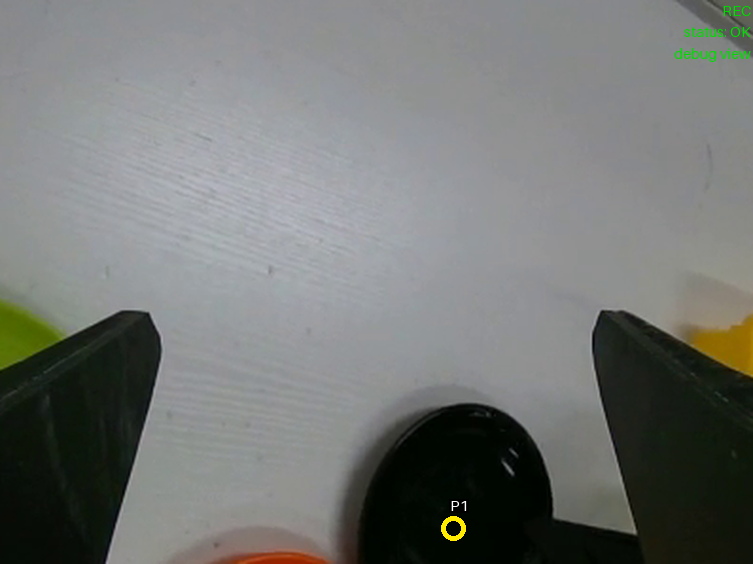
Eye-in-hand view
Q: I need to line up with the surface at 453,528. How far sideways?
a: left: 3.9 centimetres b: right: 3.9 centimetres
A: b: right: 3.9 centimetres
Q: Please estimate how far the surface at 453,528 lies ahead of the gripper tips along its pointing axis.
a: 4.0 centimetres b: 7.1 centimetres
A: b: 7.1 centimetres
